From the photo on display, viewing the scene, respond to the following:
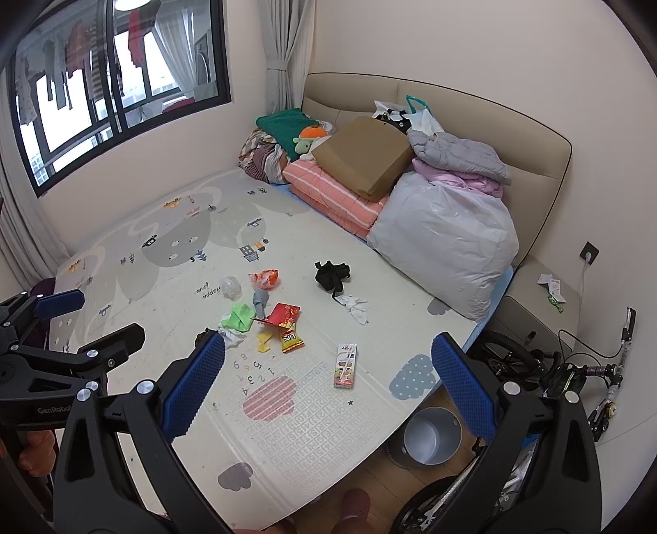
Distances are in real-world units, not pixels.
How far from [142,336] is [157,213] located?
1.50 metres

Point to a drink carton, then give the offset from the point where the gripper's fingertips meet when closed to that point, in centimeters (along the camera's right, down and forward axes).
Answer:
[346,366], offset (4.7, 23.4, 50.0)

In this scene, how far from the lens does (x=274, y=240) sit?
103.8cm

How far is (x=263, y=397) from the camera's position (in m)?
0.60

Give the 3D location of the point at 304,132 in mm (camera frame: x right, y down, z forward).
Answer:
(-134, -732, 1274)

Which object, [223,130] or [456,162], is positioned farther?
[223,130]

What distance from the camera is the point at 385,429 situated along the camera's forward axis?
527 mm

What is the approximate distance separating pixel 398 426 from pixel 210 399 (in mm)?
511

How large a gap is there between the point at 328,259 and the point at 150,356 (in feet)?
2.45

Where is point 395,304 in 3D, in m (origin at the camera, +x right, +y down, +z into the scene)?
(0.224, 0.136, 0.811)

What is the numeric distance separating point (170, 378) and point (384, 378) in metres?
0.65

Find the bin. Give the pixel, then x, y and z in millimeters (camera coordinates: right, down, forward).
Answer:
(431, 436), at (449, 745, 839)

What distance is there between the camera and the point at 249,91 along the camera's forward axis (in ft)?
4.54

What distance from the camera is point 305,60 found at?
4.511ft

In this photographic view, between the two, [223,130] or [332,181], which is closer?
[332,181]

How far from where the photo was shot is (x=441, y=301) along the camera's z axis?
81.5cm

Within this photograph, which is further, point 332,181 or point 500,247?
point 332,181

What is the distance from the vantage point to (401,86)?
1.01 m

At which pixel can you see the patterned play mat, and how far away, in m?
(173, 288), 0.846 m

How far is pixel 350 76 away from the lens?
1.23 m
